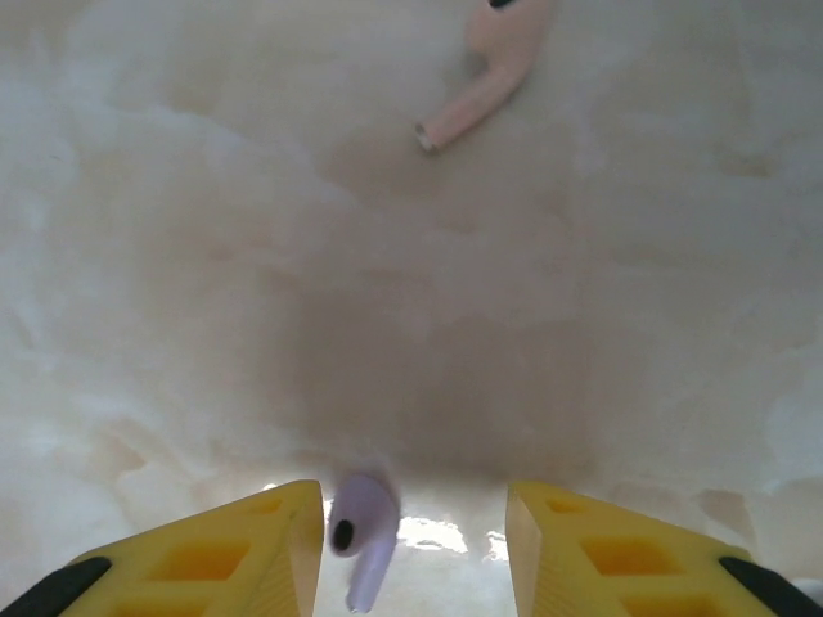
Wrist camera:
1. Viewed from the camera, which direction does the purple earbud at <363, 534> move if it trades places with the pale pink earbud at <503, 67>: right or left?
Right
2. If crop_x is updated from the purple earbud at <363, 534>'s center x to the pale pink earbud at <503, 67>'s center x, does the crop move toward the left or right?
Right
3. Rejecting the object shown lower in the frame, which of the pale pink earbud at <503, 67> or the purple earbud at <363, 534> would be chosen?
The pale pink earbud
